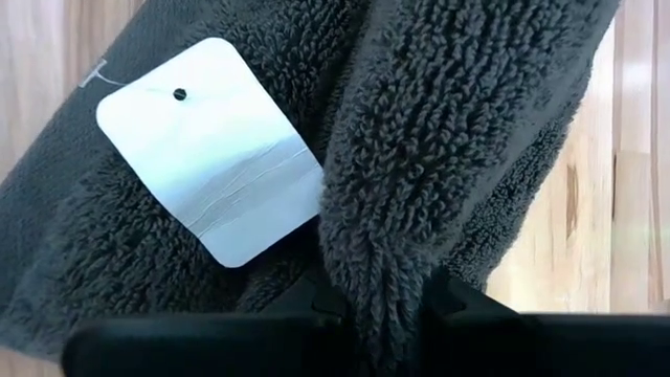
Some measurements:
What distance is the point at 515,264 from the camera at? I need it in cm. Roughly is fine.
Around 17 cm

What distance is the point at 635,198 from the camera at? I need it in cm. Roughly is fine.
Around 21 cm

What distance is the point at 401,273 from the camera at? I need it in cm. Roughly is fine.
Around 7 cm

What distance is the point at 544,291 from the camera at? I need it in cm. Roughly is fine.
Around 18 cm

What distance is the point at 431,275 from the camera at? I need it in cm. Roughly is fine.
Around 7 cm

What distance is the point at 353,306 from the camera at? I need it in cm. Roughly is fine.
Around 7 cm

